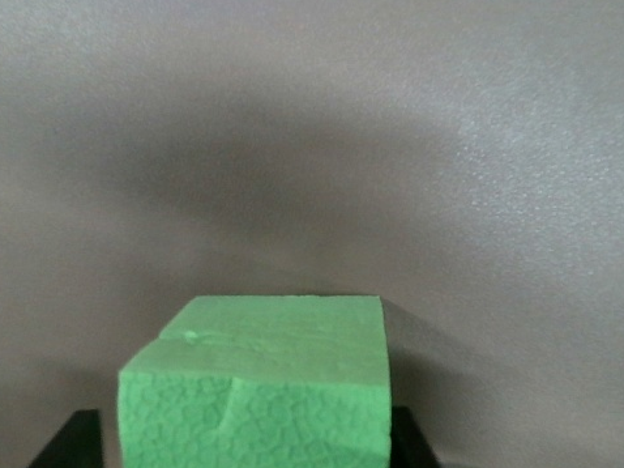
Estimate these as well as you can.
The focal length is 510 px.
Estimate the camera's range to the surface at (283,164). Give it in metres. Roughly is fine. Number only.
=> 0.15
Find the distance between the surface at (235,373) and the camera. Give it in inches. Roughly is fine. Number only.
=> 4
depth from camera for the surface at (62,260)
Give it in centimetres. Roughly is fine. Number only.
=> 16
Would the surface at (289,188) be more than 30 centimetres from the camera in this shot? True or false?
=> false
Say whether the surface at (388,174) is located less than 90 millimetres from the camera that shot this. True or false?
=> false
